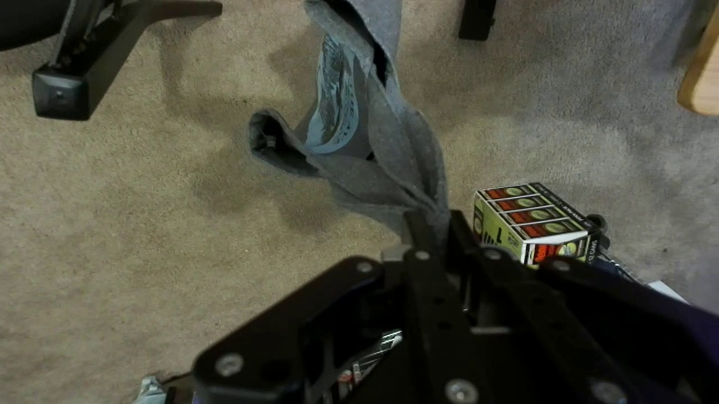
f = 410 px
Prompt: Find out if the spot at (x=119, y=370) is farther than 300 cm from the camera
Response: No

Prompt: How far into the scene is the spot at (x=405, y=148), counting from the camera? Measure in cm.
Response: 17.1 cm

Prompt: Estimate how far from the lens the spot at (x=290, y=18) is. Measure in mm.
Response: 1051 mm

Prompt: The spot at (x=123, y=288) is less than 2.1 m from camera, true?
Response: Yes

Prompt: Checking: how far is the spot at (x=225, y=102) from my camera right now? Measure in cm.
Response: 112.5 cm

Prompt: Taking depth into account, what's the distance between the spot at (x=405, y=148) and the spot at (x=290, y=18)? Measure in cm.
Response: 100.8 cm

